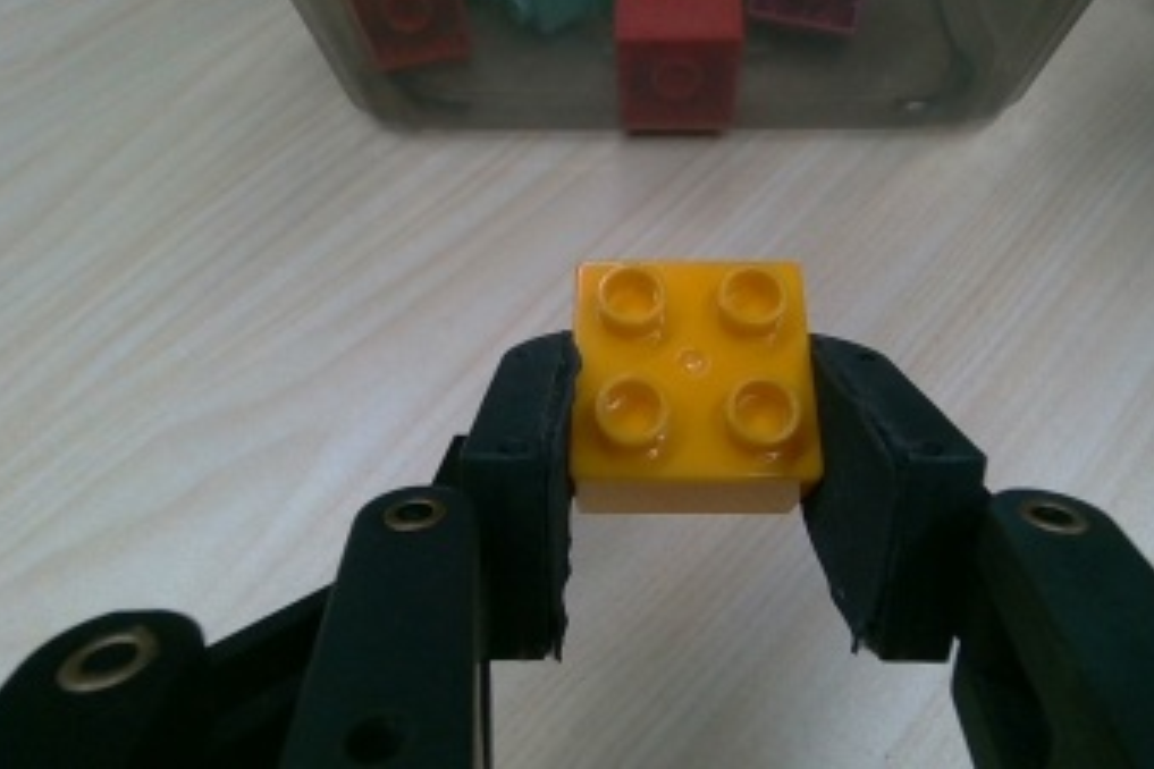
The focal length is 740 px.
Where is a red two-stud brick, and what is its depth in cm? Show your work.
Location: (679, 18)
Edge pixels: (617, 56), (740, 56)
Apparent span = 740 - 617 = 123 px
Physical span ≈ 3.0 cm
Depth = focal length × physical span / apparent span = 740 × 3.0 / 123 = 18.0 cm
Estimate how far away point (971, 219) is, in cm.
19.6
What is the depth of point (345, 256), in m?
0.196
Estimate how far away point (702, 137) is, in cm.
21.2
